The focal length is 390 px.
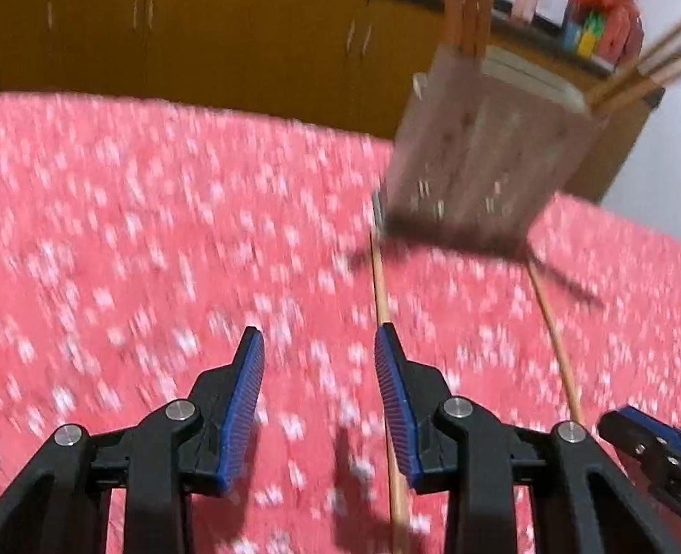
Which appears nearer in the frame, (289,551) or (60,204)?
(289,551)

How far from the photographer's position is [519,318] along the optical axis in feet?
0.851

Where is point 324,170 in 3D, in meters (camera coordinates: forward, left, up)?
(0.323, 0.013, 0.092)

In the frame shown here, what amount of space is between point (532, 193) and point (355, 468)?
223 mm

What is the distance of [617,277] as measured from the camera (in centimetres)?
34.4

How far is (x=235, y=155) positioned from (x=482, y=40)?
0.216 m

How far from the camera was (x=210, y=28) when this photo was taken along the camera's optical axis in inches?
40.65

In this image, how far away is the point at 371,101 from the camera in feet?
4.309

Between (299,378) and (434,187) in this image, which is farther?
(434,187)

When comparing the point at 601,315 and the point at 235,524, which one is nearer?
the point at 235,524

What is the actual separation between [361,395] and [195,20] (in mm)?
1307

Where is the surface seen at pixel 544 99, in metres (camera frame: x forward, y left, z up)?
(0.196, -0.129, 0.106)

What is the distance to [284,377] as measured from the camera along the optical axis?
188 mm

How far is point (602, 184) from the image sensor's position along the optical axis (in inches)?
66.09

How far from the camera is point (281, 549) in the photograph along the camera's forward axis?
0.130 meters

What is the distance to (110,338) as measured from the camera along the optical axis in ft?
0.562

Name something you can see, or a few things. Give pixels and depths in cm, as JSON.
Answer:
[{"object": "red flowered cloth", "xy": [73, 239], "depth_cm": 20.3}, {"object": "pale perforated utensil holder", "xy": [485, 158], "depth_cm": 23.6}]

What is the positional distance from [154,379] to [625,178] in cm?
222.2
